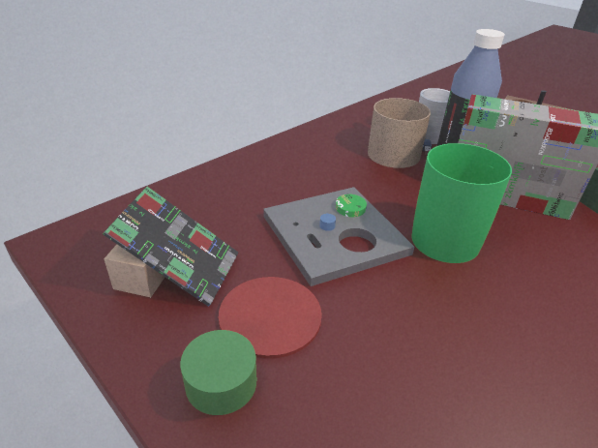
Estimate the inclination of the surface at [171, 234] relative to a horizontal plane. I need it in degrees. 35
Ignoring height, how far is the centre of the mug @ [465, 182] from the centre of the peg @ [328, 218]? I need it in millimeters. 126
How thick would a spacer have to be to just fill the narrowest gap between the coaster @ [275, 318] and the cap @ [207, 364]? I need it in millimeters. 4
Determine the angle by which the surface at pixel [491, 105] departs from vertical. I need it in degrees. 89
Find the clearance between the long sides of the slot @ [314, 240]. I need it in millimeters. 8
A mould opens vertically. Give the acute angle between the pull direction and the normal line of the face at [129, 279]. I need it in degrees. 90
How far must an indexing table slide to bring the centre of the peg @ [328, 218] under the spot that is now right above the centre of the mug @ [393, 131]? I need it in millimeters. 206
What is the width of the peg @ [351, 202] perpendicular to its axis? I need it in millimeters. 34
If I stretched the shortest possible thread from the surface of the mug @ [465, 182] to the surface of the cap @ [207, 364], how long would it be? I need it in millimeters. 215
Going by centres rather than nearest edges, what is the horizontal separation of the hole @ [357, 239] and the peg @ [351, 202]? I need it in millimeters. 56
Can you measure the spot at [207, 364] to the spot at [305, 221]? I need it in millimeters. 210
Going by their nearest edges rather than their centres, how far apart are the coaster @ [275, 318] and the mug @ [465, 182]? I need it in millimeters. 131
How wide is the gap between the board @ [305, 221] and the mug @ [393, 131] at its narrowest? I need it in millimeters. 85
